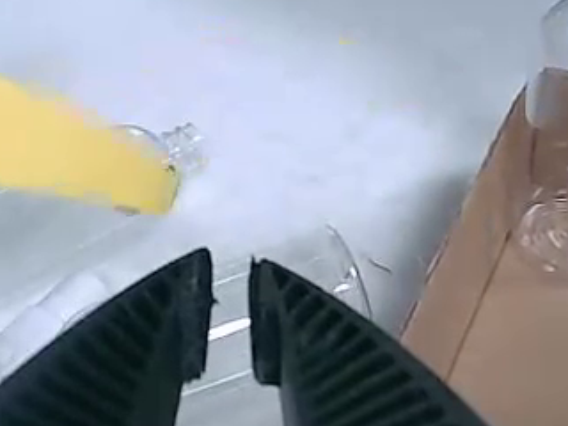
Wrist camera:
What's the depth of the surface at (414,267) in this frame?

0.288 m

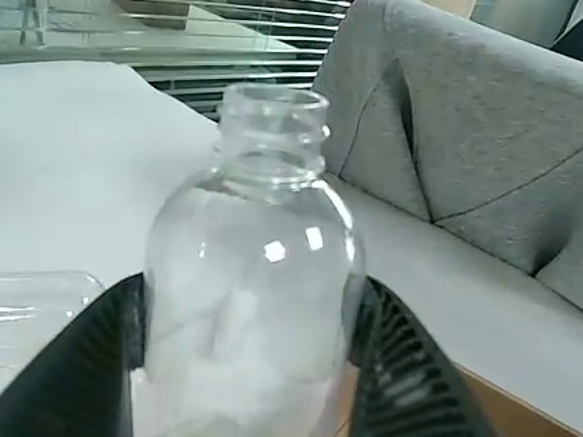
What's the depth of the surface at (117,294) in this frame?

0.122 m

